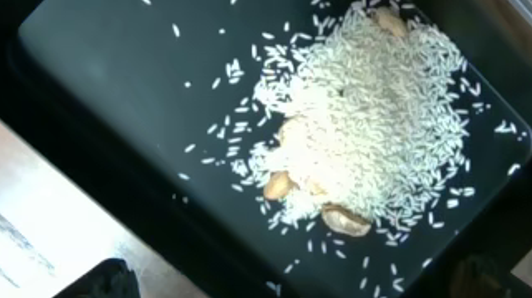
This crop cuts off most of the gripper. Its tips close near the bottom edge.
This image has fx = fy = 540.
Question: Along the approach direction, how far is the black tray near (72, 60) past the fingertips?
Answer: 18.0 centimeters

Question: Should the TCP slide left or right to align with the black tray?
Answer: left

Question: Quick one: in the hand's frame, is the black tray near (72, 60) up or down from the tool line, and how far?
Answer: down: 3.0 centimeters

